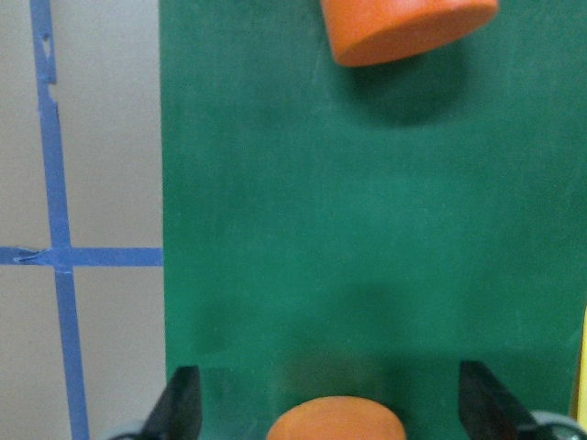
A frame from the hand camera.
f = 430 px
Find the gripper-frame vertical offset from the pointing axis to the plain orange cylinder at [370, 31]. (in cm) No need to be exact. 11 up
How far does the plain orange cylinder at [370, 31] lie from the point of view of this shot (cm)? No need to be exact. Digits only. 12
How far laterally do the gripper fingers have to travel to be aligned with the plain orange cylinder at [370, 31] (cm)? No need to be exact. 1 right
